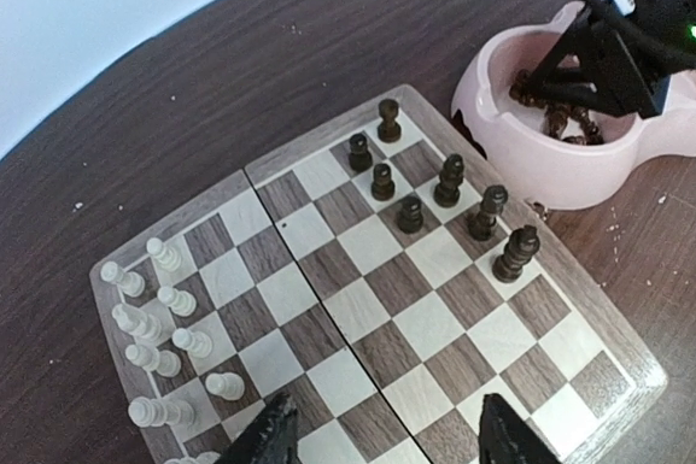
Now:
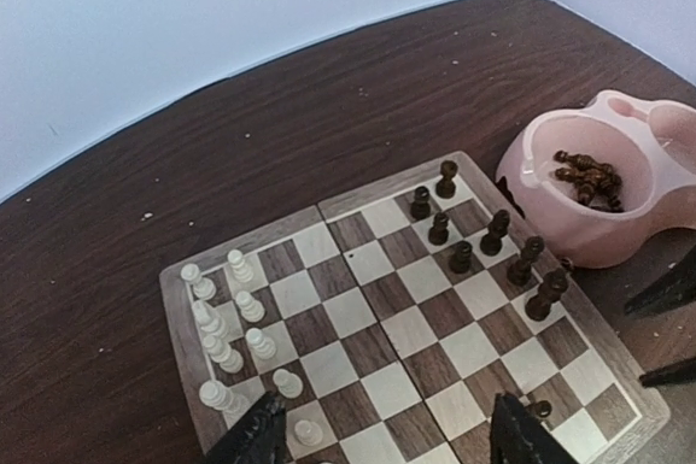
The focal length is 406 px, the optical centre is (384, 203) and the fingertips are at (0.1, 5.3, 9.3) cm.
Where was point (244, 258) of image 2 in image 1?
[165, 245]
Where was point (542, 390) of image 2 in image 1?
[518, 366]
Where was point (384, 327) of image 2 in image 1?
[327, 307]
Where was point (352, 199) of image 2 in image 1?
[282, 157]
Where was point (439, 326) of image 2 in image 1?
[391, 300]
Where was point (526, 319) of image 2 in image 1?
[494, 283]
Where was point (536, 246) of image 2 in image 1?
[498, 197]
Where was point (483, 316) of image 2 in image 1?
[442, 283]
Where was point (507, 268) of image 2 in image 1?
[467, 221]
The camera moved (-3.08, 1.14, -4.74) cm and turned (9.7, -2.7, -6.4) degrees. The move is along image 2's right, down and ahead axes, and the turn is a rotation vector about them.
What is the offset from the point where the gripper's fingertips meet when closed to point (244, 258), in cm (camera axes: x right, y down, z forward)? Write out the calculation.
In image 1: (165, 245)
Lens distortion: too large to triangulate
Depth by eye ≈ 27.5 cm
Right of the camera ≈ -10.0 cm
Down from the camera ≈ 3.9 cm
Offset = (right, down, depth) - fingertips = (-10.0, 3.9, 27.5) - (0.1, 5.3, 9.3) = (-10.1, -1.4, 18.2) cm
Would closing now pinch that exact spot? no
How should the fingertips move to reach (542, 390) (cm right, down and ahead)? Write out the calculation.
In image 1: (518, 366)
Lens distortion: too large to triangulate
Depth by eye ≈ 23.1 cm
Right of the camera ≈ 10.2 cm
Down from the camera ≈ 12.1 cm
Offset = (right, down, depth) - fingertips = (10.2, 12.1, 23.1) - (0.1, 5.3, 9.3) = (10.1, 6.8, 13.8) cm
Would closing now pinch that exact spot? no
